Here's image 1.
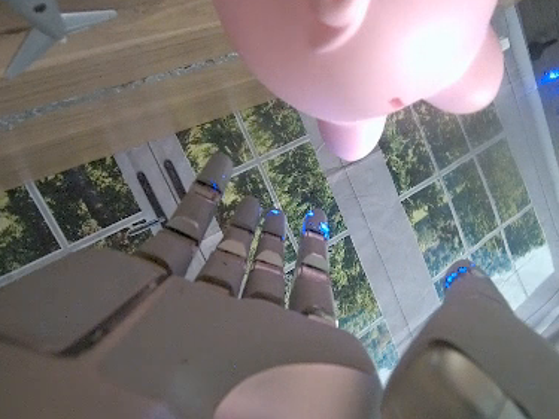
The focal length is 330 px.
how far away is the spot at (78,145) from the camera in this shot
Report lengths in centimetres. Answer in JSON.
{"estimate_cm": 43.7}
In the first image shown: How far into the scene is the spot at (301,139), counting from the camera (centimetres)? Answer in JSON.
{"estimate_cm": 66.0}
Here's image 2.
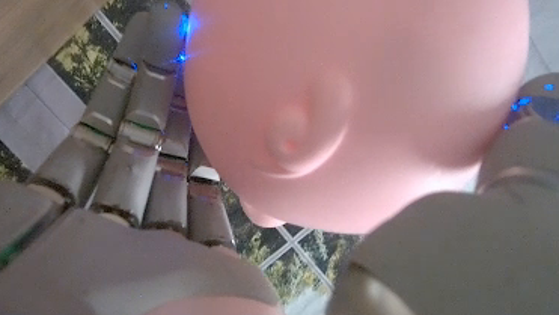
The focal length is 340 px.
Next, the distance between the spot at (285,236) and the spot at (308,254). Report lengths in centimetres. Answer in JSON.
{"estimate_cm": 5.7}
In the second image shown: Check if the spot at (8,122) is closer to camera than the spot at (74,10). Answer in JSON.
{"estimate": false}
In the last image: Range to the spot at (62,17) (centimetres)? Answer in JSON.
{"estimate_cm": 38.4}
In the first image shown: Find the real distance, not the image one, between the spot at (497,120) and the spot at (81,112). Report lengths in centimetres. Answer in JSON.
{"estimate_cm": 90.4}
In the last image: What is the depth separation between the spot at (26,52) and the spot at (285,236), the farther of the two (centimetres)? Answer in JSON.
{"estimate_cm": 26.3}
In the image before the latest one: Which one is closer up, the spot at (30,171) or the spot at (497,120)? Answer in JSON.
{"estimate": "spot at (30,171)"}
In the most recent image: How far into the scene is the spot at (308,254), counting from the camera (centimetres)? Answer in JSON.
{"estimate_cm": 66.2}
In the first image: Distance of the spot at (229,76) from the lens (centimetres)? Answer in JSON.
{"estimate_cm": 40.9}
